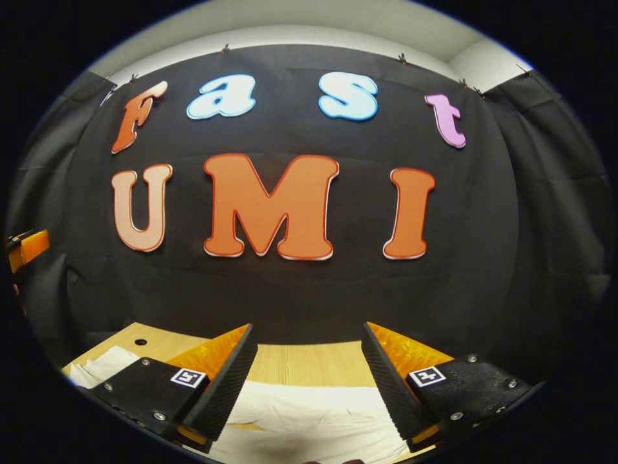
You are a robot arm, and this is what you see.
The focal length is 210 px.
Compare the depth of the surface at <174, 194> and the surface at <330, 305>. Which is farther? surface at <330, 305>
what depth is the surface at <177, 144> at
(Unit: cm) 48.1
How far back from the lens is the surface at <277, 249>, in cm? 54.4
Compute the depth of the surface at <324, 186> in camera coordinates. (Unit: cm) 53.8
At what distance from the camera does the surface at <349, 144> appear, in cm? 53.5
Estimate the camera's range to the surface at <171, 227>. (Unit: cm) 50.0
